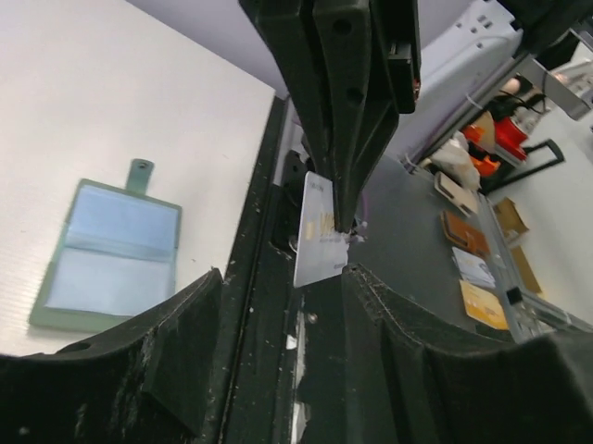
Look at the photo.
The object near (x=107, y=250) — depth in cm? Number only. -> 32.9
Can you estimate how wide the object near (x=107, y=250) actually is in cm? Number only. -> 10.7
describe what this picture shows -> A tilted wrist-camera view of a black gripper near a small pale card-like piece, with a green-edged tray on a white table to the left and a cluttered work area with a grey surface to the right.
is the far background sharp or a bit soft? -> a bit soft and grainy
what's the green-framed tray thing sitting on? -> a white tabletop
